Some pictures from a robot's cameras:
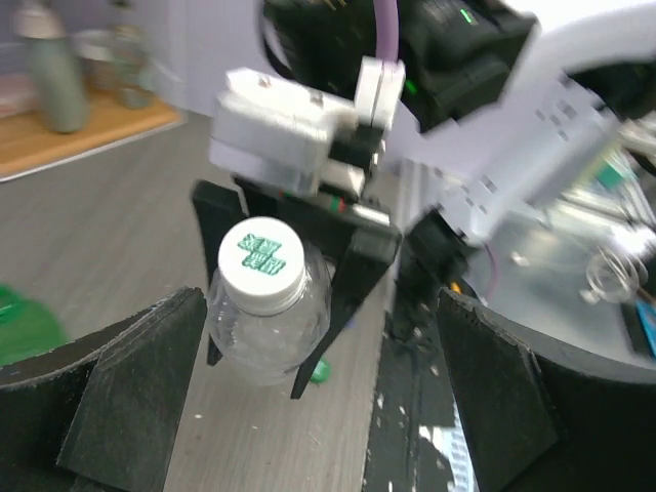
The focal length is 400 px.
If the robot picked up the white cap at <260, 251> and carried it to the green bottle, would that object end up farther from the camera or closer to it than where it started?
farther
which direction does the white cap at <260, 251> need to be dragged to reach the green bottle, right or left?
left
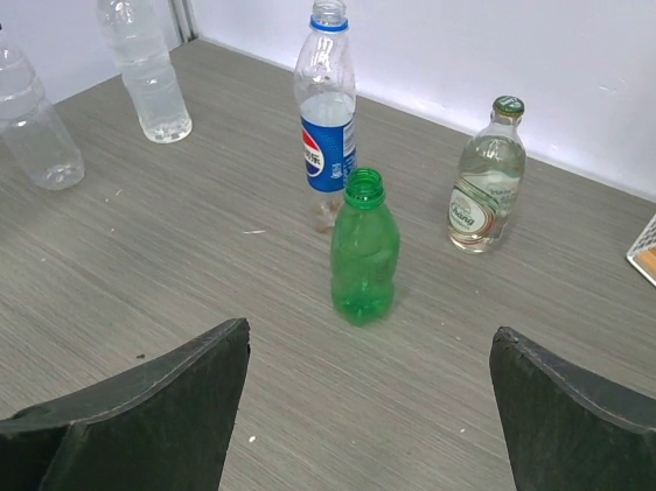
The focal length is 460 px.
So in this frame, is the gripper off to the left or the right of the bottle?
left
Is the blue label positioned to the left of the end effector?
yes
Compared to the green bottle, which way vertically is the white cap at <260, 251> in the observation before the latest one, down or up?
up
